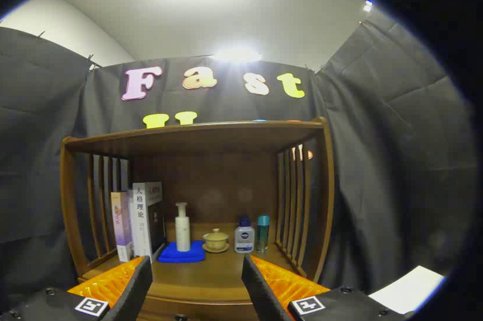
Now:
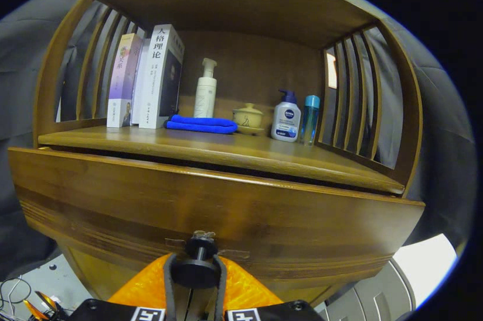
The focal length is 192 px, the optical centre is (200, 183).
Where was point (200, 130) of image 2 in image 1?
[181, 261]
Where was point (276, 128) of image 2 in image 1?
[236, 246]
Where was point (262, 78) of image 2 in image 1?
[225, 199]
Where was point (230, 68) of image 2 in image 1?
[199, 195]
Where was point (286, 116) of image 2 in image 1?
[242, 237]
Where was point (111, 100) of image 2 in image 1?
[118, 245]
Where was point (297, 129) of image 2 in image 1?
[252, 244]
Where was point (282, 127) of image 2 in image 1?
[240, 245]
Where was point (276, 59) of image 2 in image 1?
[236, 179]
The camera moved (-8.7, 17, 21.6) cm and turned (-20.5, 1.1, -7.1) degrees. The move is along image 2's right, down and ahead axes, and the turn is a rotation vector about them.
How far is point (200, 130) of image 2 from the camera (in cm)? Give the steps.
Same point in image 1: (181, 261)
Lens distortion: too large to triangulate
Depth ≈ 34.5 cm
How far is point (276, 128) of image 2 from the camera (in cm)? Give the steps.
Same point in image 1: (236, 246)
Lens distortion: too large to triangulate
Depth ≈ 39.8 cm
